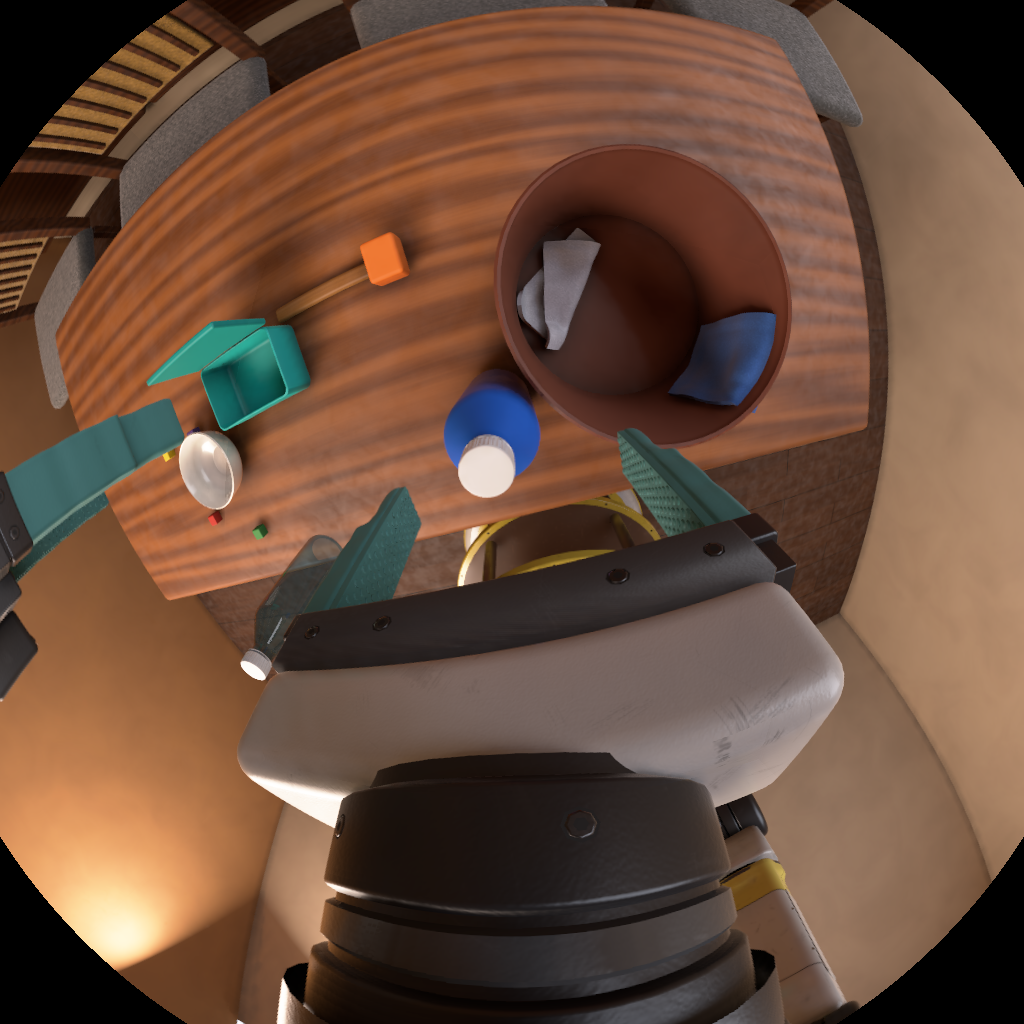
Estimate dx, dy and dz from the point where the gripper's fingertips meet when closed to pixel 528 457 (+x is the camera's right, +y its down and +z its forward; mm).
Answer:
(11, -24, 87)

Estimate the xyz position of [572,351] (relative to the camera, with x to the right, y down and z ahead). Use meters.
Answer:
(0.069, -0.183, 0.385)

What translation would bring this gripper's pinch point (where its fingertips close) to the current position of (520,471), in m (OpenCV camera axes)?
(0.005, -0.015, 0.097)

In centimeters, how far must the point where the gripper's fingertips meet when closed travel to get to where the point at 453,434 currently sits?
9.5

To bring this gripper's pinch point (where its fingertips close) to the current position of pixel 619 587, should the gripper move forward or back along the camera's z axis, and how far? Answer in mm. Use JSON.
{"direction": "back", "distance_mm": 120}

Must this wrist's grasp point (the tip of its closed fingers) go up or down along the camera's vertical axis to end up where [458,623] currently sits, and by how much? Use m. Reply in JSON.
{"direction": "down", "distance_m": 0.038}

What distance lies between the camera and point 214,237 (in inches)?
11.03

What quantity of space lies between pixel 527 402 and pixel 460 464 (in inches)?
3.72

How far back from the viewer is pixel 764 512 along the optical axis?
4.393ft

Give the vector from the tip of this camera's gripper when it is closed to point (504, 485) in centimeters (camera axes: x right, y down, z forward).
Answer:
(-0.6, 0.1, 3.3)

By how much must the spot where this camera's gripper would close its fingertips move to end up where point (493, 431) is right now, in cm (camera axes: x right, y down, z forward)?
(-1.4, -3.7, 5.4)

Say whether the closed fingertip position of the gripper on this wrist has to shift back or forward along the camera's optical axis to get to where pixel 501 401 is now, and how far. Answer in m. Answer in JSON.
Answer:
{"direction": "forward", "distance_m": 0.069}

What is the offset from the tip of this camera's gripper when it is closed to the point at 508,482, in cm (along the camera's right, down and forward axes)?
(-0.3, -0.1, 3.2)

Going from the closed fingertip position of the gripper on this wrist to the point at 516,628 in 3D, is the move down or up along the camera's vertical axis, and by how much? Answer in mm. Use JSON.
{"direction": "down", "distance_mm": 38}

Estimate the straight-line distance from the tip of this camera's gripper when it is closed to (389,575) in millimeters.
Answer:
79

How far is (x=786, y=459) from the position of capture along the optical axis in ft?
4.004

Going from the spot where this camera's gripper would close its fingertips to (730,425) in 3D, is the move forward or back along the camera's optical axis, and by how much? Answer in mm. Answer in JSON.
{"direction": "forward", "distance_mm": 86}

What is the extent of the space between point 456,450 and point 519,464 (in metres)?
0.047

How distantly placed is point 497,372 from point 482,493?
0.194 m

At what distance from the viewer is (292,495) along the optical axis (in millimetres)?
472
